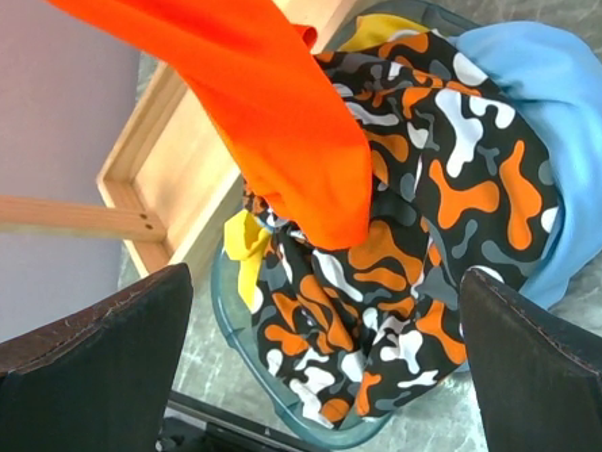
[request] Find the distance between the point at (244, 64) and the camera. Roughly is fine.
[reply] Around 12 inches.
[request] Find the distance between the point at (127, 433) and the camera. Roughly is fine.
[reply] Around 4 inches.
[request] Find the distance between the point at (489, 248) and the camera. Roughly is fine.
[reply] Around 12 inches.
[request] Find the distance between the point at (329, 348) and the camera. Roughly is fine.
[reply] Around 18 inches.
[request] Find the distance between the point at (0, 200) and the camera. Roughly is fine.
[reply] Around 24 inches.
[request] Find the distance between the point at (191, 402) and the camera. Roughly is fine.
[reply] Around 28 inches.
